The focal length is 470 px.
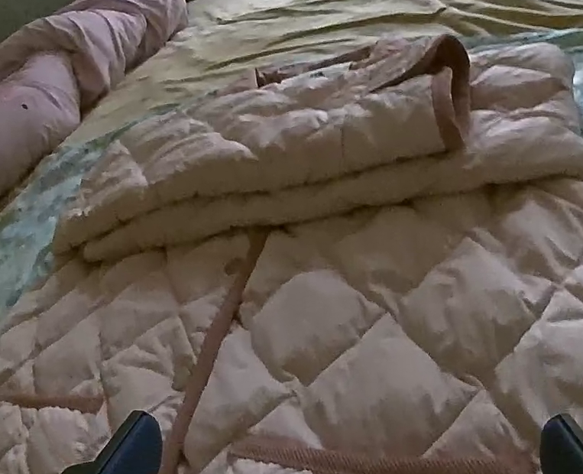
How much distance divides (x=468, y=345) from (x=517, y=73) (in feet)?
0.828

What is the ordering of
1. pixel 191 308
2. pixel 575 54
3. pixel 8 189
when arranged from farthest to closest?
pixel 8 189, pixel 575 54, pixel 191 308

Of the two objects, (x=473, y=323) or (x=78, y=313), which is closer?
(x=473, y=323)

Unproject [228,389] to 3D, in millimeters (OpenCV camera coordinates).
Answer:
(-35, 82, 245)

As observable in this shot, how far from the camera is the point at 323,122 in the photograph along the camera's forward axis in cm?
33.0

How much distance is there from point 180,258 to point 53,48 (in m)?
0.921

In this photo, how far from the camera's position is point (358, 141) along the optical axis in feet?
1.010

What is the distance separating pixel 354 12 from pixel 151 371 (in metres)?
0.734

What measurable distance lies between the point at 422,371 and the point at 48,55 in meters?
1.120

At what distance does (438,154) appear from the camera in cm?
29.3

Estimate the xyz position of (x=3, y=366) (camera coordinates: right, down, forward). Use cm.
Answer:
(-25.6, 10.3, 34.3)

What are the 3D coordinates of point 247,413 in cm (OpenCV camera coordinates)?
(-2.4, 8.9, 22.8)

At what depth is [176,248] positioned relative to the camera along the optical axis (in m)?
0.382

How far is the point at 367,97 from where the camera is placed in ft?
1.072

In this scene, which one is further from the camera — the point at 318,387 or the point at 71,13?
the point at 71,13

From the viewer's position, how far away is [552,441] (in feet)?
0.296

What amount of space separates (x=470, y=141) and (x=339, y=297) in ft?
0.446

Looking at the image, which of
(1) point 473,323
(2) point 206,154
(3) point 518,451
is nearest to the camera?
(3) point 518,451

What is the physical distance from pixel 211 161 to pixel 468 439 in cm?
26.7

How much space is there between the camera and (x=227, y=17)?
1224 millimetres

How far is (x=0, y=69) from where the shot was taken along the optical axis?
96.0 cm

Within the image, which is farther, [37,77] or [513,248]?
[37,77]

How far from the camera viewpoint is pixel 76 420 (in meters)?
0.255
